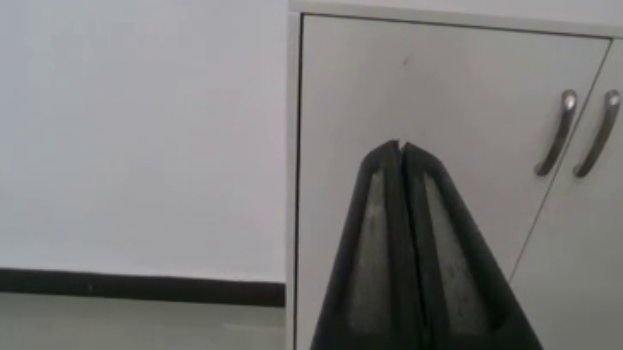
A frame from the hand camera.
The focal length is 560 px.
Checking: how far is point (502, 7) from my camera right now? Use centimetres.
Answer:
About 48.2 cm from the camera.
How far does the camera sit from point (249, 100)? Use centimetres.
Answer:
It's roughly 90.7 cm from the lens.
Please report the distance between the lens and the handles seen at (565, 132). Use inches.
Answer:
The camera is 21.0 in from the handles seen at (565, 132).
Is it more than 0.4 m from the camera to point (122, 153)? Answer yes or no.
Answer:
yes
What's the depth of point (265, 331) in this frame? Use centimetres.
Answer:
The depth is 119.1 cm.
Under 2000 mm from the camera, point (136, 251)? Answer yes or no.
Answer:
yes
